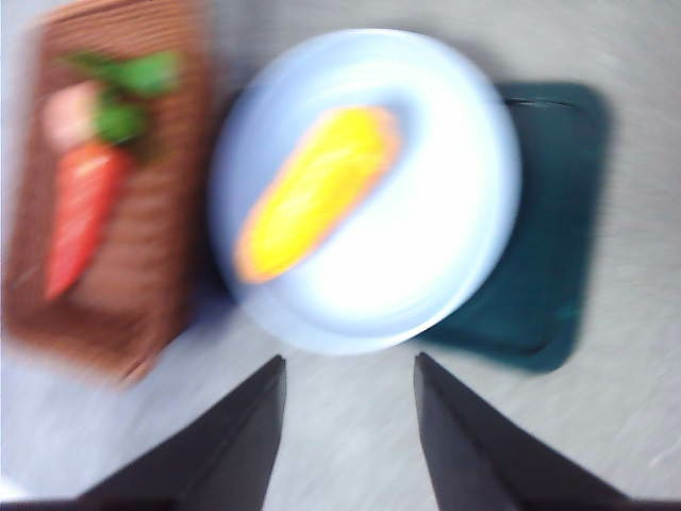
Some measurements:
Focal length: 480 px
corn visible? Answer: yes
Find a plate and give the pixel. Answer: (457, 244)
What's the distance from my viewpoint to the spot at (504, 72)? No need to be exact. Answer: 29 cm
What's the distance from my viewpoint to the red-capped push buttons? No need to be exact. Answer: no red-capped push buttons visible
